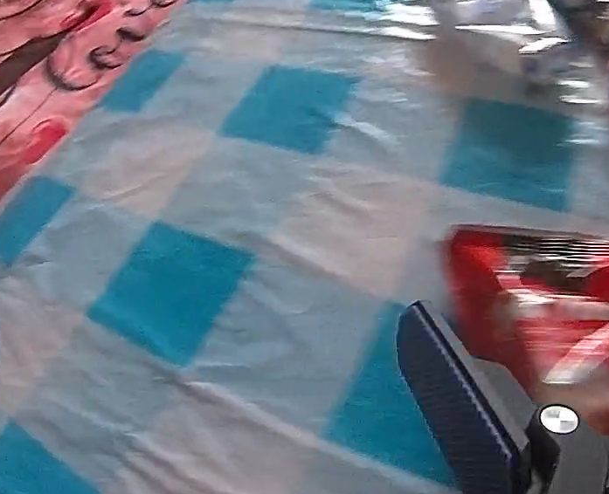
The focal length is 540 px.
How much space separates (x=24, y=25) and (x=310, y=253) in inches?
24.77

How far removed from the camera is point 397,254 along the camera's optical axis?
20.8 cm

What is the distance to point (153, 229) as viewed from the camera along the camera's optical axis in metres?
0.239

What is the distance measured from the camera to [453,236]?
19.2 centimetres

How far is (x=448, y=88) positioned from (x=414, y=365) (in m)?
0.178

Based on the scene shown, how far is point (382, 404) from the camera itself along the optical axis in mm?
177

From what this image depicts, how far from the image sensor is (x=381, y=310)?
19.6 cm

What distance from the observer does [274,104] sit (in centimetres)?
27.0

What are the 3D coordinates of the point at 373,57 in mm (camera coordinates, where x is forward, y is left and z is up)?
(273, -39, 99)

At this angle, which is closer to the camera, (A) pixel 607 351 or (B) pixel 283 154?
(A) pixel 607 351

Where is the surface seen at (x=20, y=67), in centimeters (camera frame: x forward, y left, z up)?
(54.5, 33.2, 20.8)

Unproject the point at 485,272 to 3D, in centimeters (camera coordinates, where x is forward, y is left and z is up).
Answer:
(17.3, -6.1, -1.0)

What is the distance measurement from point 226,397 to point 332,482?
1.96 inches

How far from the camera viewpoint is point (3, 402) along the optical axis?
200 millimetres

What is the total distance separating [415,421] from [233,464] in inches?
2.45

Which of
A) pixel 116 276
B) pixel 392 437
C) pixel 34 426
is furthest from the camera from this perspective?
pixel 116 276

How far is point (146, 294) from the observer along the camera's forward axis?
220 millimetres

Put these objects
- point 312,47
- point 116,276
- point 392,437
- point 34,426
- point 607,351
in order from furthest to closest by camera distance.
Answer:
point 312,47, point 116,276, point 34,426, point 392,437, point 607,351

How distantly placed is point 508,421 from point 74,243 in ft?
0.719

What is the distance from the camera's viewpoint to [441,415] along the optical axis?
0.322ft

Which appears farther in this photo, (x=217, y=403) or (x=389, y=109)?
(x=389, y=109)

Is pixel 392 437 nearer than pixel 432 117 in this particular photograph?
Yes

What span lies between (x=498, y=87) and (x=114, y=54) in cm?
41.3
